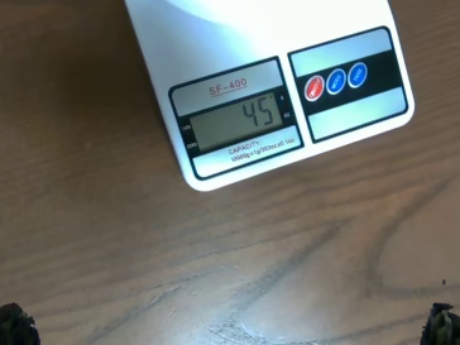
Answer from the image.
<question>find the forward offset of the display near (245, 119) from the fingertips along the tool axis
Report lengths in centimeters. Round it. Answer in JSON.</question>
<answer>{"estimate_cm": 16}</answer>
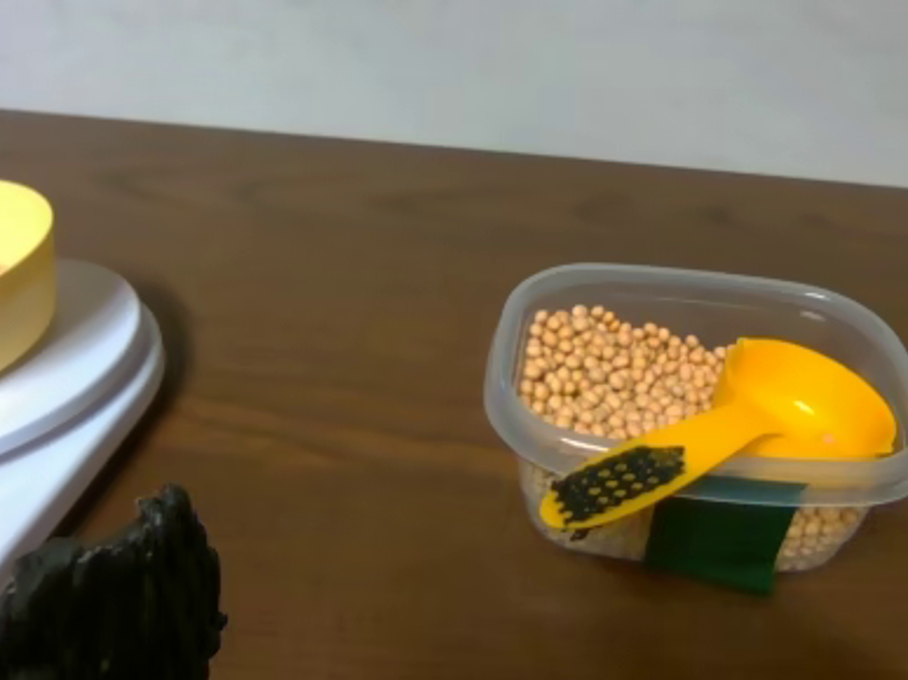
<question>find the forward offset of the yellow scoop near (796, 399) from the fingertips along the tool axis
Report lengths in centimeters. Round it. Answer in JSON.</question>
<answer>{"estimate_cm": 18}</answer>
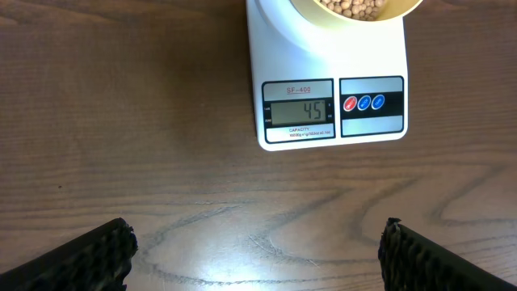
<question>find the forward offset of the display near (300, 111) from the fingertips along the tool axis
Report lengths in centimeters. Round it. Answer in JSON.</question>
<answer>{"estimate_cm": 16}</answer>
